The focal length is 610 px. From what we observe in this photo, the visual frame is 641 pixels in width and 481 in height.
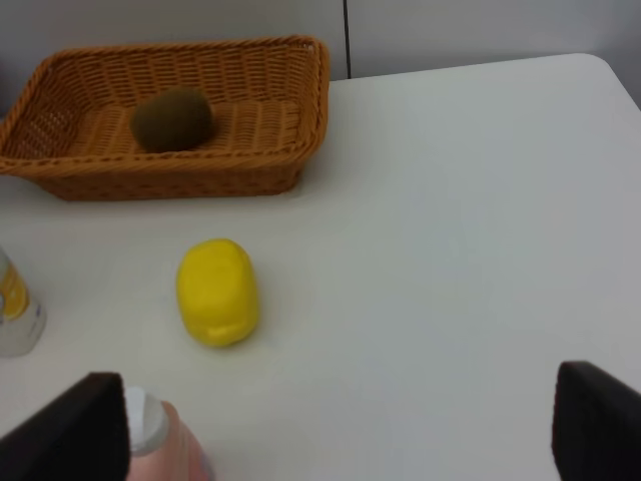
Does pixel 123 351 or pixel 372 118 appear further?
pixel 372 118

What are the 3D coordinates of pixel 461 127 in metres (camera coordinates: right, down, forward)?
(0.134, -0.110, 0.591)

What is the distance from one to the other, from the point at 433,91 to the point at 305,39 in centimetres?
14.2

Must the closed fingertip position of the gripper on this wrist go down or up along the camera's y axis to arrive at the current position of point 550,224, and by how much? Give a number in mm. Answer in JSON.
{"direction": "up", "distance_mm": 43}

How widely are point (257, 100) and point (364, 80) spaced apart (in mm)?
115

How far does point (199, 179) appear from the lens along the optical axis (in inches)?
20.70

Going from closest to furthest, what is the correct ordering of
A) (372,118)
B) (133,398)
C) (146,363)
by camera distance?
(133,398) → (146,363) → (372,118)

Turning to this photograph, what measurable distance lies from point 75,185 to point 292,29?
0.904 feet

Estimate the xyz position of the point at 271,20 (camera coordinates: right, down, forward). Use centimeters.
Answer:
(-5.3, -22.9, 63.8)

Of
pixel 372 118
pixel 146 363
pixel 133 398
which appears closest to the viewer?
pixel 133 398

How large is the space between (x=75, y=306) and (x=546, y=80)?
496 mm

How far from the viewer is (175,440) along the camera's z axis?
12.32 inches

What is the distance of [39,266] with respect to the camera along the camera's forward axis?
1.683 ft

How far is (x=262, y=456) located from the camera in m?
0.39

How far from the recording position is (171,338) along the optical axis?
0.46m

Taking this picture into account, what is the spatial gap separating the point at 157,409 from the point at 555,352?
0.889 feet

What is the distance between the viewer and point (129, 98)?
65.5 cm

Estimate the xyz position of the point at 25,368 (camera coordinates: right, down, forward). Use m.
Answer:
(-0.217, 0.092, 0.449)

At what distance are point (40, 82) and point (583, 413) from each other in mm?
606

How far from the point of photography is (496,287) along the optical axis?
46.3 cm

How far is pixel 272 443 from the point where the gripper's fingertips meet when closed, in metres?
0.29

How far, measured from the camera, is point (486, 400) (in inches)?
15.91

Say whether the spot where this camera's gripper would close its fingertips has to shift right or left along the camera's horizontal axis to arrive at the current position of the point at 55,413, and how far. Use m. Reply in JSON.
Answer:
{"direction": "left", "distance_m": 0.045}

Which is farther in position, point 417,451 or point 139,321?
point 139,321

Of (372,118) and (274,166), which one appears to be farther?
(372,118)

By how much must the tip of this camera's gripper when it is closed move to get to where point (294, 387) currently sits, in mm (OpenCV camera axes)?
(-22, 71, 301)

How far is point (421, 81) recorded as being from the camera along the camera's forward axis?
0.65 metres
